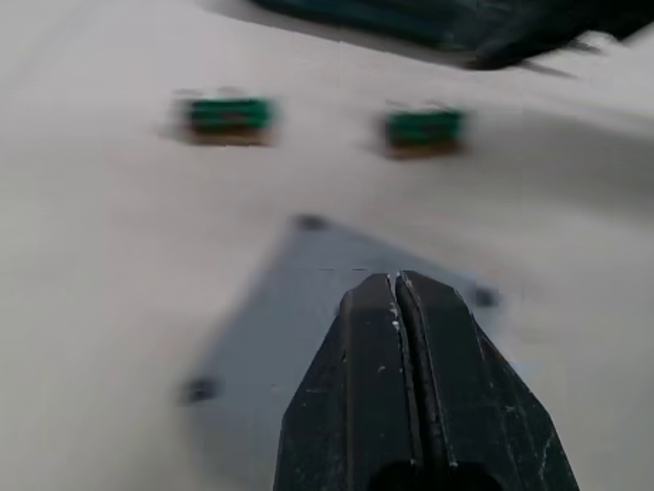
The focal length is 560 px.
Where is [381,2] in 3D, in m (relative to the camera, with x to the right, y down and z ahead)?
(0.034, -0.150, 0.344)

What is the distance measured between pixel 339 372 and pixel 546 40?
198 millimetres

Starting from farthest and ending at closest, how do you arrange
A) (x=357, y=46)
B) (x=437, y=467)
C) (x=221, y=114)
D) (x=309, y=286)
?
(x=357, y=46) → (x=221, y=114) → (x=309, y=286) → (x=437, y=467)

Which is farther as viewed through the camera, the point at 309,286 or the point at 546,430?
the point at 309,286

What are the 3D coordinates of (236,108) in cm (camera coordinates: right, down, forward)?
(-4.5, -6.9, 28.3)

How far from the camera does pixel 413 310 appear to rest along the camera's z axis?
3.01 inches

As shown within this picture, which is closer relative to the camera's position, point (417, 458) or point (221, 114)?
point (417, 458)

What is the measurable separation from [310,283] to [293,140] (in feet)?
0.465

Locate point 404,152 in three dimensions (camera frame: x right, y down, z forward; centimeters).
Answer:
(4.1, -4.9, 29.8)

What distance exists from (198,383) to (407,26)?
0.267 m

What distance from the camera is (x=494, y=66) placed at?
22.1 centimetres

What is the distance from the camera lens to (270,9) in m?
0.365

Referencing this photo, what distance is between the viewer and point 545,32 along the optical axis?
0.710 feet

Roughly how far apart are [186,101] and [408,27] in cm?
15.0

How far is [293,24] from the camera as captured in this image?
365 millimetres

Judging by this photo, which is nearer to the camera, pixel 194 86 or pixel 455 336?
pixel 455 336

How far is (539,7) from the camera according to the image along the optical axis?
21.4cm

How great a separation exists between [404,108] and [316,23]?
9.8 centimetres

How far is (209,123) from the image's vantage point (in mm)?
283

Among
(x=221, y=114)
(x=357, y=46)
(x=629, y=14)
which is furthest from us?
(x=357, y=46)

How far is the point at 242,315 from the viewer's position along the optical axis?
0.162 meters

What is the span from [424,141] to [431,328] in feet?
0.794

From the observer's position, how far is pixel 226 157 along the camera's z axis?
0.922ft
